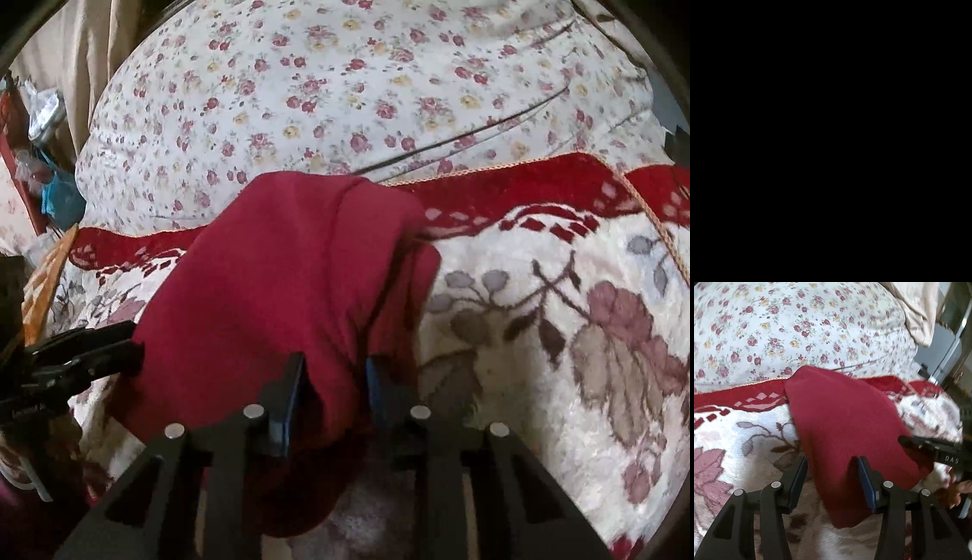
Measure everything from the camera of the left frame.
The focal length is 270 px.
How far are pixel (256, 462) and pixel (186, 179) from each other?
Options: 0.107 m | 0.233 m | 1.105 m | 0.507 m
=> 0.507 m
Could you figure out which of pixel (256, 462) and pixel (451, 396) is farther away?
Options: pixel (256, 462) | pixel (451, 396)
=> pixel (451, 396)
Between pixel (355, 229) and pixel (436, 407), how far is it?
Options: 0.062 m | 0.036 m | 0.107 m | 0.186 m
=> 0.107 m
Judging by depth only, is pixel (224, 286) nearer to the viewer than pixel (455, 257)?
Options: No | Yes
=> Yes
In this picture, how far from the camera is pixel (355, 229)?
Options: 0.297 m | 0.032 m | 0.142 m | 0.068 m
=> 0.142 m
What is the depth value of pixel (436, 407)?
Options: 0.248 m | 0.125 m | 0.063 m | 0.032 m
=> 0.125 m
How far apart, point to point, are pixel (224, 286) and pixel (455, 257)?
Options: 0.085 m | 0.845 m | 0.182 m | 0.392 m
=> 0.182 m
